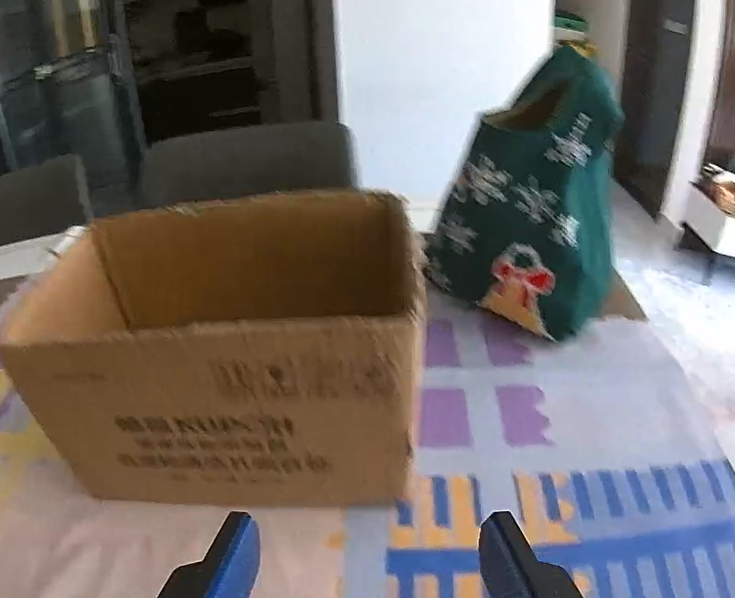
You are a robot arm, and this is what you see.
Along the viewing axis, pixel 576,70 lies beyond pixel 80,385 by 135 millimetres.
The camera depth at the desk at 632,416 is 334 millimetres.
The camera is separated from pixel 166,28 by 3096 millimetres.
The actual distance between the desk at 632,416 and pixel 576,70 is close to 292 millimetres.
